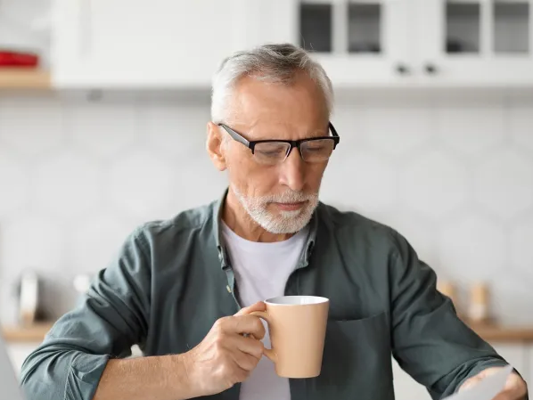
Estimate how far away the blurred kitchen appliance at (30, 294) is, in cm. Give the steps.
Edges: (30, 269), (27, 326)
Physical size ≈ 19.7 cm
Size in pixels = sqrt((30 - 27)^2 + (326 - 269)^2) = 57 px
Focal length ≈ 800 px
Distance from the camera = focal length * physical size / size in pixels = 800 * 19.7 / 57 = 276.5 cm
